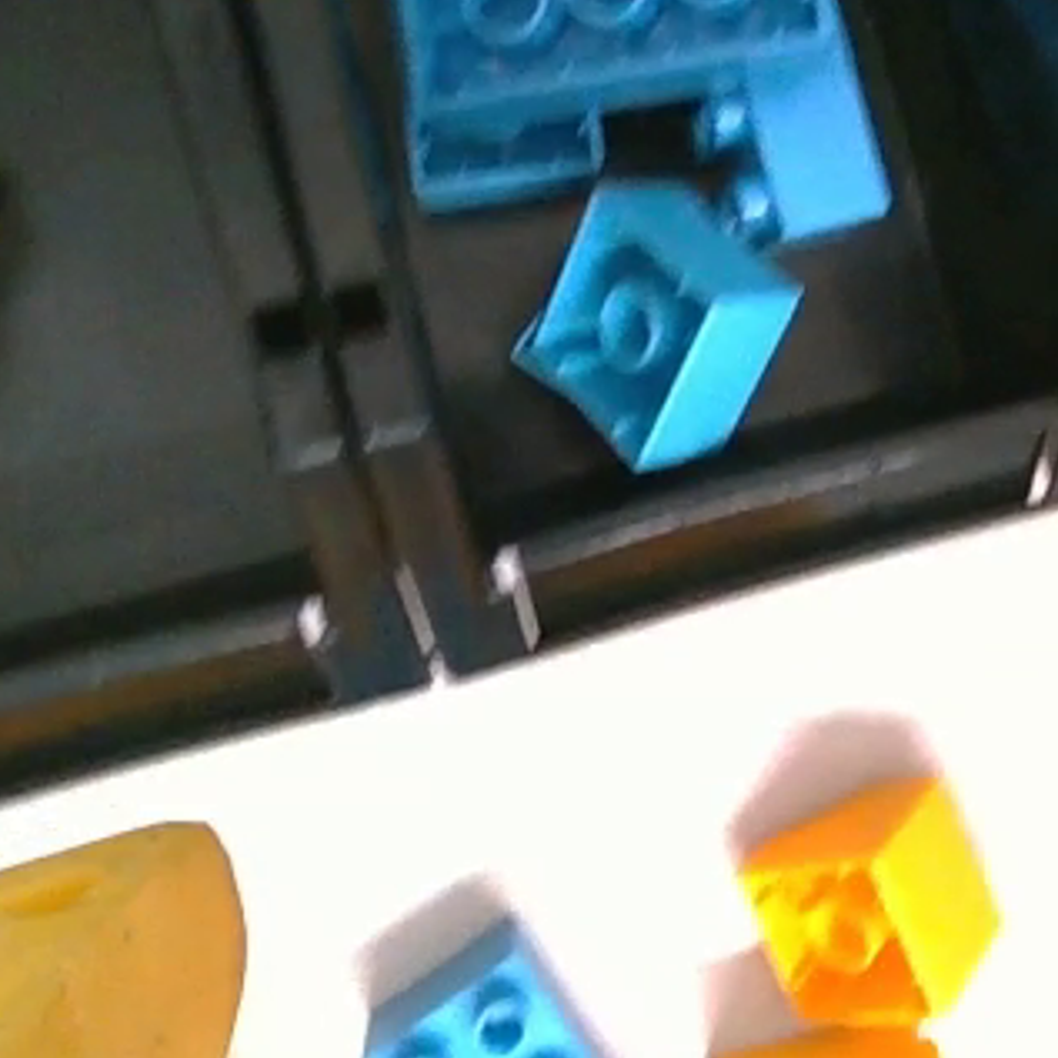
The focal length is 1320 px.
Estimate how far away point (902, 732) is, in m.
0.25
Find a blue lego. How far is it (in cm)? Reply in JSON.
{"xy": [478, 1056], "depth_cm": 22.0}
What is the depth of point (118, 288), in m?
0.23
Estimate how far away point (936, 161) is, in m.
0.24
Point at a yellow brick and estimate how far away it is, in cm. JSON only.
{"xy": [872, 896], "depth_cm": 22.8}
